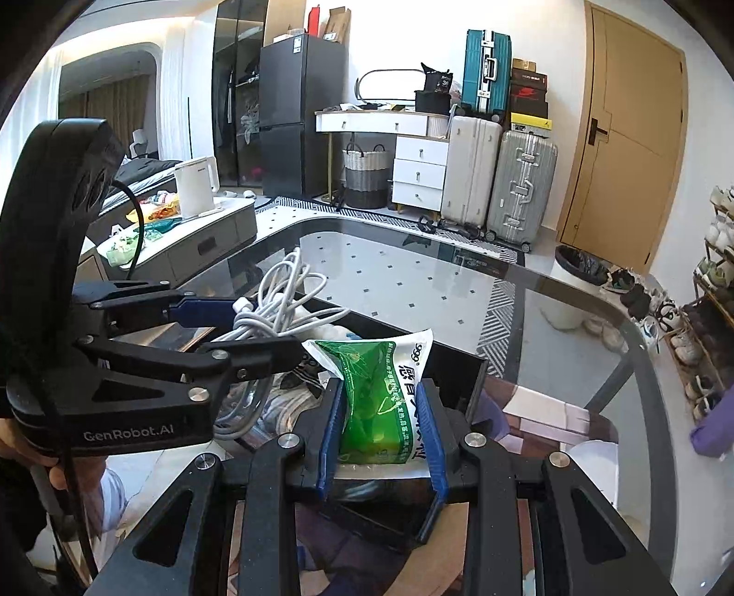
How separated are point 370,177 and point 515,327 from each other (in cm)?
180.7

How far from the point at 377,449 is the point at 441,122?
1850 millimetres

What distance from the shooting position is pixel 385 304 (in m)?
0.352

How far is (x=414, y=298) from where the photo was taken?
364 mm

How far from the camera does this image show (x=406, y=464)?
0.319ft

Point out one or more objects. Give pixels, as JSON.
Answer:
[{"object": "cable", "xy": [279, 280]}]

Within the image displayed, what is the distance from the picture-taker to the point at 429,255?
46.5 cm

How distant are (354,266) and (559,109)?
2.099 meters

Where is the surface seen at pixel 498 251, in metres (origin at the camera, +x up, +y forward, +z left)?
(0.290, 1.555, -0.778)

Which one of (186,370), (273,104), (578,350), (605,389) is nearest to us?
(186,370)

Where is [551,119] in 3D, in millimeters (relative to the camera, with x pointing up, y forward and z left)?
(1318, 1399, -1282)

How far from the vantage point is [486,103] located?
4.156ft

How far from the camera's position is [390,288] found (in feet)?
1.258

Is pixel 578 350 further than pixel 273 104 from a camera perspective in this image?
No

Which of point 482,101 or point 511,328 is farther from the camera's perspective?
point 482,101

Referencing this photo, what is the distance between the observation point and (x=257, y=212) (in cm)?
198.2

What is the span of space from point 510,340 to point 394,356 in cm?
23.4

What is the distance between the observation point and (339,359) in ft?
0.410
